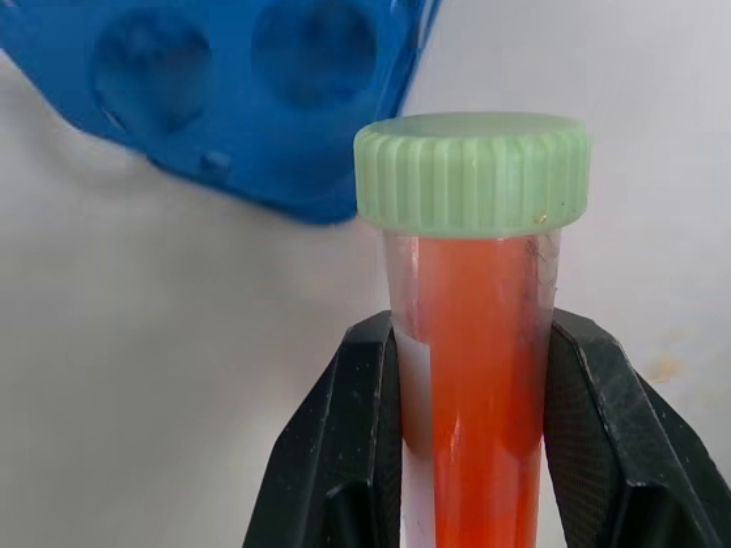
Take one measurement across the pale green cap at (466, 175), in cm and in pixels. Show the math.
Physical size ≈ 3.1 cm
Edge pixels: (356, 175), (587, 175)
Apparent size = 587 - 356 = 231 px
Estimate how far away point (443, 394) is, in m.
0.076
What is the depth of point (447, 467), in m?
0.081
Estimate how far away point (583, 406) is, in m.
0.068
